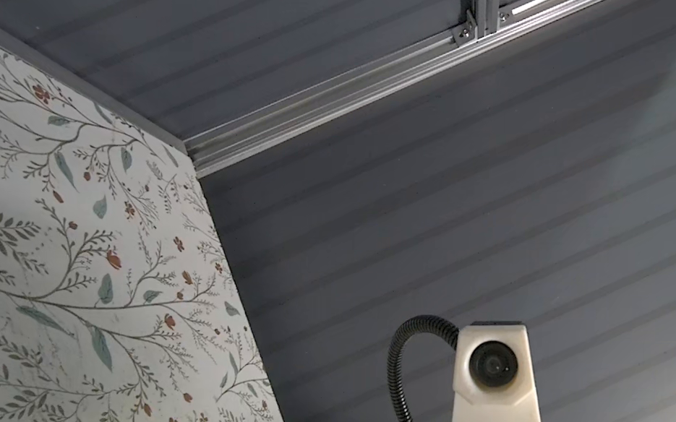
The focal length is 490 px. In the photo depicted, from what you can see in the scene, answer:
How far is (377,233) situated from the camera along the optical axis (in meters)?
0.725

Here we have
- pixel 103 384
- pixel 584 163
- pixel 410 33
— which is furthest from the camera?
pixel 410 33

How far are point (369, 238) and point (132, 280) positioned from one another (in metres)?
0.317

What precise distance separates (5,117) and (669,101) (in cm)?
74.7

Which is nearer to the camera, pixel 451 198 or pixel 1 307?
pixel 1 307

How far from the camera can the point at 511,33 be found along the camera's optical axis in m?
0.713

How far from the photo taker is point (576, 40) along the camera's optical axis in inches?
27.46

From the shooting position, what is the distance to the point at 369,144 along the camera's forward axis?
0.756 metres

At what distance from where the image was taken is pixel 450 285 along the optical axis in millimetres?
679

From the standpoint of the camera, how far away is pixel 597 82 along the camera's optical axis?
26.62 inches

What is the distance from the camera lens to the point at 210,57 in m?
0.660

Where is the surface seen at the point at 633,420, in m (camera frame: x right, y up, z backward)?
(0.403, -0.267, -0.567)

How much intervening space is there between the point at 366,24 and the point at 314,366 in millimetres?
438

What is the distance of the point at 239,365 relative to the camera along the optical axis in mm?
613

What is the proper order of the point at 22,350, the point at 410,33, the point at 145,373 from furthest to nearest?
the point at 410,33 → the point at 145,373 → the point at 22,350

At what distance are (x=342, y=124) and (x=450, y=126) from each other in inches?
6.32

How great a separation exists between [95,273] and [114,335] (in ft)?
0.173

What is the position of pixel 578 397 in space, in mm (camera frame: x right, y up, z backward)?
(330, -241, -596)

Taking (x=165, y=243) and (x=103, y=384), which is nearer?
(x=103, y=384)

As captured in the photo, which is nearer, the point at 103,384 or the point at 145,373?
the point at 103,384

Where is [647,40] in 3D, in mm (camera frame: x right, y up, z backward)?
(453, 239, -667)

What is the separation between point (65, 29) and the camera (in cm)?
57.8

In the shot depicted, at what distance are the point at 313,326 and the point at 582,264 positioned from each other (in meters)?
0.398
